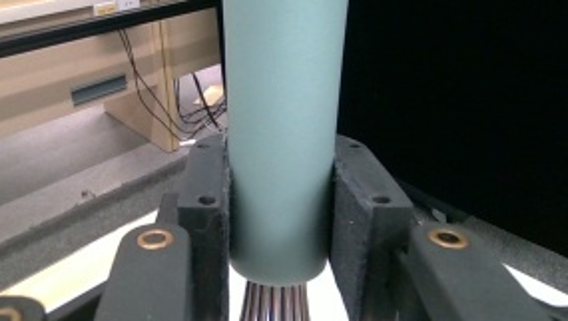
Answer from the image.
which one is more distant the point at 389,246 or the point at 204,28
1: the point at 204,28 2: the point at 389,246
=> 1
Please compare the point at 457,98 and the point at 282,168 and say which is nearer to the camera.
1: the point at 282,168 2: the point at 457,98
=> 1
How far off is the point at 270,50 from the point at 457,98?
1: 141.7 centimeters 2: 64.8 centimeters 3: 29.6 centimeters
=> 2
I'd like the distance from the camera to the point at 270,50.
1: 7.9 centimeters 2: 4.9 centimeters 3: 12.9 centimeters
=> 1
